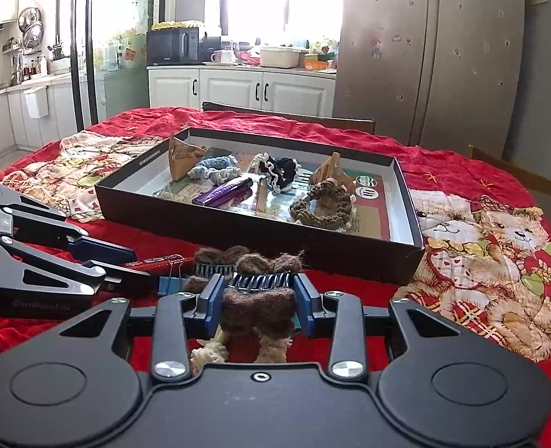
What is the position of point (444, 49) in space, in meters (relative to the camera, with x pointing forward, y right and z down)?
(1.033, 0.776, -0.765)

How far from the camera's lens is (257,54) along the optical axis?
182.4 cm

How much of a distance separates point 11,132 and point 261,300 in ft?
13.222

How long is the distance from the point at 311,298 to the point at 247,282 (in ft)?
0.156

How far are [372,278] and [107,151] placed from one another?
46.6 cm

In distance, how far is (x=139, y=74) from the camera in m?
1.953

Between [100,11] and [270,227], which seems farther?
[100,11]

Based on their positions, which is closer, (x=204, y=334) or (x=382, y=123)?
(x=204, y=334)

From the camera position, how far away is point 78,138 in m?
0.494

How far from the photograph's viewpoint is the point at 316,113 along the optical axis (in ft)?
5.660

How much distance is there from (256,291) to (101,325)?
0.256 ft

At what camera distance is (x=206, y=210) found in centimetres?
25.2

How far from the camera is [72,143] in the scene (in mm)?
482

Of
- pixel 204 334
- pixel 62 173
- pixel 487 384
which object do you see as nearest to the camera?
pixel 487 384

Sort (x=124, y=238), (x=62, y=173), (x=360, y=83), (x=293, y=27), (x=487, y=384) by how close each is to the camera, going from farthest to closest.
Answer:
(x=293, y=27) > (x=360, y=83) > (x=62, y=173) > (x=124, y=238) > (x=487, y=384)

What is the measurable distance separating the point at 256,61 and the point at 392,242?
6.288 feet

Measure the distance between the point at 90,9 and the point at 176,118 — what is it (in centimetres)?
152.5

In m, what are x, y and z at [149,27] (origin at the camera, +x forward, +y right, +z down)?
(1.842, -0.969, -1.522)

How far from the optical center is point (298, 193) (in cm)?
36.2

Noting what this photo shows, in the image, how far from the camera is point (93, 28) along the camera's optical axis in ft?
4.434

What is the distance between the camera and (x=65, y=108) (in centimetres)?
200.6

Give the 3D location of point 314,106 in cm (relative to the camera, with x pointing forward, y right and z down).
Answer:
(170.7, 23.7, -69.6)

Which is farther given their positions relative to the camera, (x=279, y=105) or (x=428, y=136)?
(x=279, y=105)
